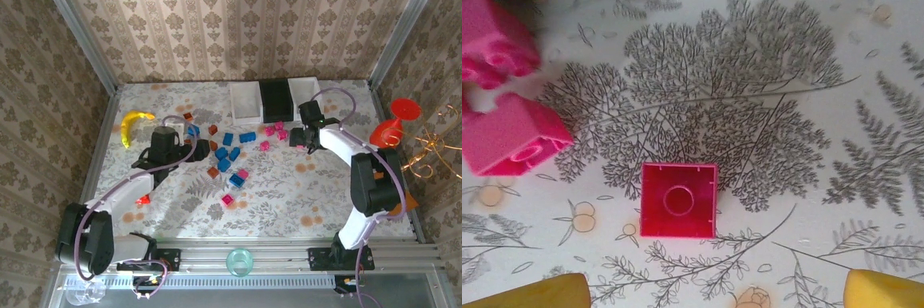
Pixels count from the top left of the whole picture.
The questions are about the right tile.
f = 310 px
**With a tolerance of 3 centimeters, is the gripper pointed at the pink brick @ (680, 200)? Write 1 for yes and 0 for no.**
1

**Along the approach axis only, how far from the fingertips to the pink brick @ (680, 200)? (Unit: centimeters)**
4.6 centimeters along the approach axis.

